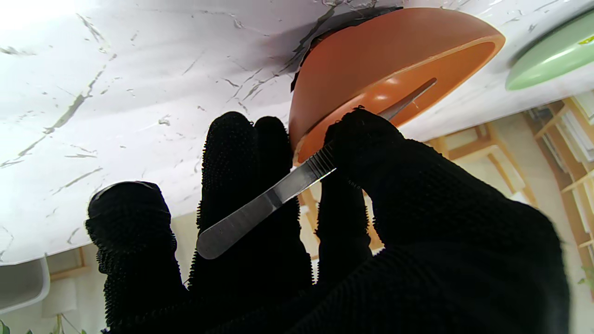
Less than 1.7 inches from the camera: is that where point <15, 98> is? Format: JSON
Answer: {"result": false}
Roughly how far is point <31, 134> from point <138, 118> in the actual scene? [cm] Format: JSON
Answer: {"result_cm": 4.9}
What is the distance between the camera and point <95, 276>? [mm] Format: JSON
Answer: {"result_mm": 533}
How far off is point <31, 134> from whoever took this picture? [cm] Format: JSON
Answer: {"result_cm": 12.4}
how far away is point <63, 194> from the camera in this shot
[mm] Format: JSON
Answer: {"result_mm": 206}
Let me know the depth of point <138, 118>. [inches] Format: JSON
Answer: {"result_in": 5.4}
